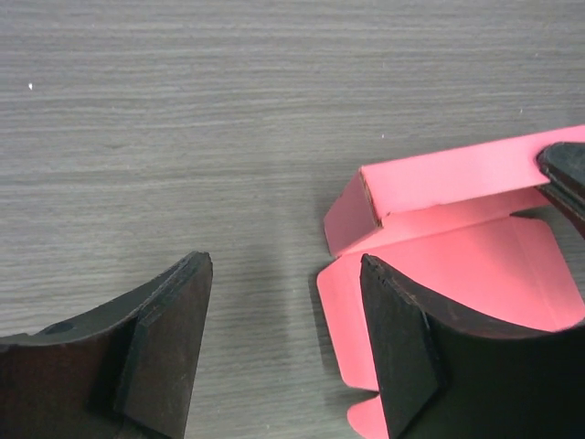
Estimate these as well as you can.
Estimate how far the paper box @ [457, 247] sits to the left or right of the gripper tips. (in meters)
From here, 0.105 meters right.
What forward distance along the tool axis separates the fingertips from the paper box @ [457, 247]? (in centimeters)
Roughly 4.6 centimeters.
